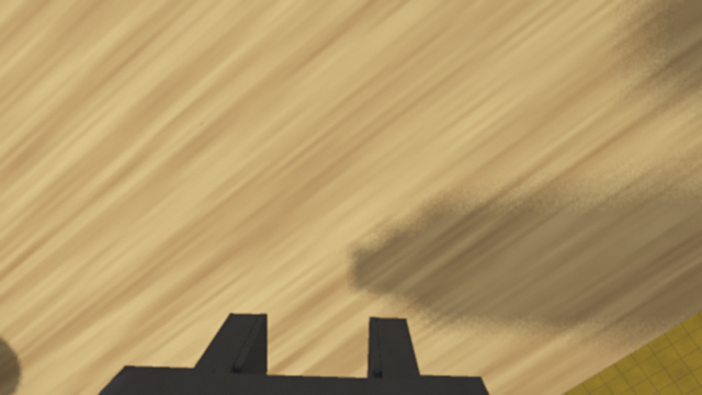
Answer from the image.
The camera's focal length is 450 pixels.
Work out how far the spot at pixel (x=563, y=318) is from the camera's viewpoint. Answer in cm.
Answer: 18.9 cm from the camera.
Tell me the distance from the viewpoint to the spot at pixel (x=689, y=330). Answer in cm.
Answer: Depth: 109.0 cm.
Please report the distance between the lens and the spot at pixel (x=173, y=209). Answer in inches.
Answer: Maybe 7.5 in.
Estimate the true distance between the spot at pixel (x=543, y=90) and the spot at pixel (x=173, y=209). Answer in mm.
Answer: Straight line: 157 mm.
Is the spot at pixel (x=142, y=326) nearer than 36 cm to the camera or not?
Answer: Yes
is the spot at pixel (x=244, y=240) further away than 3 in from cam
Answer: Yes
